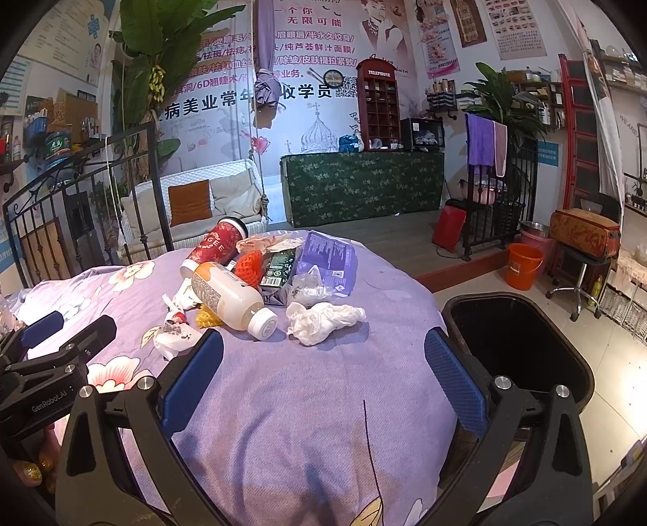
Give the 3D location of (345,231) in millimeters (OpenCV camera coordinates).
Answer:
(179, -289, 2295)

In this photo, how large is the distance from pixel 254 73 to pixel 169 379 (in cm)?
305.9

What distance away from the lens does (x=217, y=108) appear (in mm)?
2163

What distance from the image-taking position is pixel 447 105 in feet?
7.207

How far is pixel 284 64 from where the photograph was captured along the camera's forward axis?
2153mm

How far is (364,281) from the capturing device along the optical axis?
419 mm

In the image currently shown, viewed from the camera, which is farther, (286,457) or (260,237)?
(260,237)

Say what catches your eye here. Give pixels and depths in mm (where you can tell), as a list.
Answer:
- green floral counter (364, 186): 2514 mm
- orange bucket (525, 265): 1276 mm
- black iron railing (81, 194)

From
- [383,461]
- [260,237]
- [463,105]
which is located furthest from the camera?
[463,105]

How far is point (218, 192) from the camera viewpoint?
1.835 m

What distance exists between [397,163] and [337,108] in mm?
974

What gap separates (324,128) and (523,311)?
2.806m

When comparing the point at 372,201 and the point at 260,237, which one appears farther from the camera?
the point at 372,201

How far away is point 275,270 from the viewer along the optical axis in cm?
42.3

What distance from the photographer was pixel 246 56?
1.990 m

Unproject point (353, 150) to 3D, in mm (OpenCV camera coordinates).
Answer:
(304, -1239, 2561)

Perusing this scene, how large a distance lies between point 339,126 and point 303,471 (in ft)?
10.025

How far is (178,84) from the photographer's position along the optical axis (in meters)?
1.881
